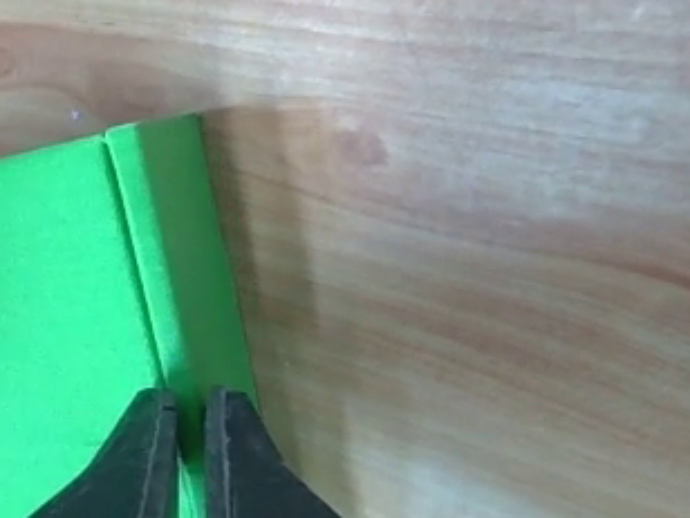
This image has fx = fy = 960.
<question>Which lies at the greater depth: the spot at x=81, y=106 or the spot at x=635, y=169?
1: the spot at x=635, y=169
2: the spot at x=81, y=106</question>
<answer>2</answer>
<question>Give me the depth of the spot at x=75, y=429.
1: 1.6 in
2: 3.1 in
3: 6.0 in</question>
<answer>3</answer>
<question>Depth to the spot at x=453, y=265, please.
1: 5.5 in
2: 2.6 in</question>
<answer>1</answer>
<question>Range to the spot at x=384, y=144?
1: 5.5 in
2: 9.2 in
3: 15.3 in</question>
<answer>1</answer>
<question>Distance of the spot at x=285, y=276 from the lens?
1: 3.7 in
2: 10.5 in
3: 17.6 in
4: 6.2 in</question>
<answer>4</answer>
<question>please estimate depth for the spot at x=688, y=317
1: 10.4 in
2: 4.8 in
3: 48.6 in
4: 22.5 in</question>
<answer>2</answer>
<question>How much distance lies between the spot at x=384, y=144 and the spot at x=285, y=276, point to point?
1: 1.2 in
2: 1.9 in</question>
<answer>1</answer>
